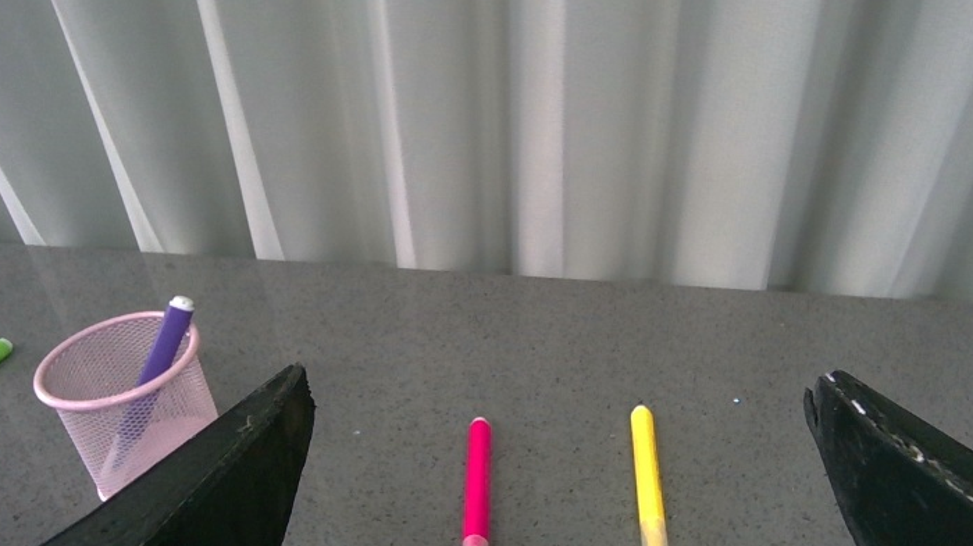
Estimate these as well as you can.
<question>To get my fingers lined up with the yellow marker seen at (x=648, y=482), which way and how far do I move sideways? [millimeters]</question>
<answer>Maybe 83 mm to the right.</answer>
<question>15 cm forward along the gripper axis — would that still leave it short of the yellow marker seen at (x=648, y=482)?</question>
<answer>yes</answer>
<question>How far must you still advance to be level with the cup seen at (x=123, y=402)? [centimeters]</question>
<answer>About 18.4 cm along the axis.</answer>
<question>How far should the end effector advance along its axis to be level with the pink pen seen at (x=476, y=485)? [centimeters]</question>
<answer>Looks like 19.0 cm.</answer>
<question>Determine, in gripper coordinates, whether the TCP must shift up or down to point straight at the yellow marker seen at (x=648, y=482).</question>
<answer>Move the gripper down.</answer>
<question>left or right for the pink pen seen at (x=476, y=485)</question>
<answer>My answer: left.</answer>
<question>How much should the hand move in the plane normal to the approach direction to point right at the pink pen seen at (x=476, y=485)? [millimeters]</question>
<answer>Move 27 mm to the left and 255 mm down.</answer>
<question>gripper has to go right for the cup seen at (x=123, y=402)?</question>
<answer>no</answer>
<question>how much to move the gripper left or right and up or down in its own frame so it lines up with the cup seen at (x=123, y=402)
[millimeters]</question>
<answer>The sideways and vertical offset from the gripper's axis to the cup seen at (x=123, y=402) is 229 mm to the left and 177 mm down.</answer>
